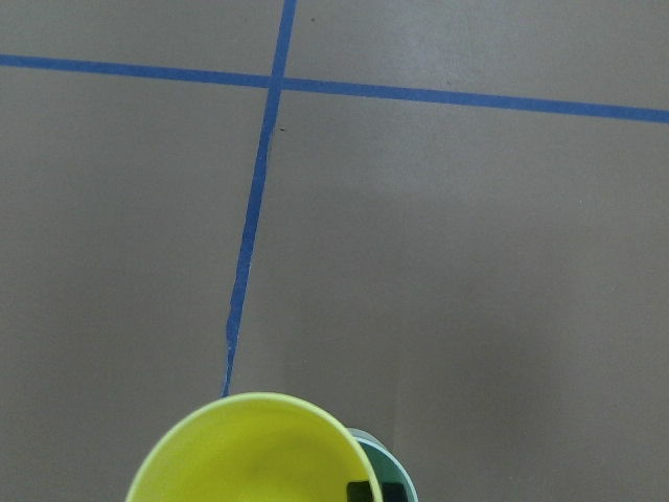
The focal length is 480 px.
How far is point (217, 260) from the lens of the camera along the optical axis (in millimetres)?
363

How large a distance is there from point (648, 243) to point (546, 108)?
123mm

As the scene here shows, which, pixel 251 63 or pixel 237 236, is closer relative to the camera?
pixel 237 236

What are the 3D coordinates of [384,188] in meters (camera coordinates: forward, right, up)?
(0.365, 0.038, 0.046)

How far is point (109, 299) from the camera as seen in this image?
363mm

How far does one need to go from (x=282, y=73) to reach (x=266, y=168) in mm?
80

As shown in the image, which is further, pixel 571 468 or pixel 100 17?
pixel 100 17

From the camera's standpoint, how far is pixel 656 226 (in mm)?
349

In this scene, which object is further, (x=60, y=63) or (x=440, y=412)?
(x=60, y=63)

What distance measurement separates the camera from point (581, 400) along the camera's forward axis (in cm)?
33.2

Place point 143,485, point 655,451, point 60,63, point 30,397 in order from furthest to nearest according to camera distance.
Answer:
point 60,63 → point 30,397 → point 655,451 → point 143,485

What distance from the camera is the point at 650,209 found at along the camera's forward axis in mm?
351

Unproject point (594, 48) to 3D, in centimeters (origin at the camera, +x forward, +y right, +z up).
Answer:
(37.3, 20.2, 15.6)

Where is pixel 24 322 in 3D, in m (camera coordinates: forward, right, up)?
(0.363, -0.231, -0.054)

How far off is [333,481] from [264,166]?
0.775ft

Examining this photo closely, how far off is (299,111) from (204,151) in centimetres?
8.1

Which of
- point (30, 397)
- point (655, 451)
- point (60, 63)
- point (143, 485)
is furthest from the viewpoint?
point (60, 63)

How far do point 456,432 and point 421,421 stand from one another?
2.4 centimetres

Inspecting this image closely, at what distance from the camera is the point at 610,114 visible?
364 mm

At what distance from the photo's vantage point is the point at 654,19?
374 mm

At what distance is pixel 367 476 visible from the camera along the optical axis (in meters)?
0.165

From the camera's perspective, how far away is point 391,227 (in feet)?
1.180

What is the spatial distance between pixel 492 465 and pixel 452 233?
6.38 inches
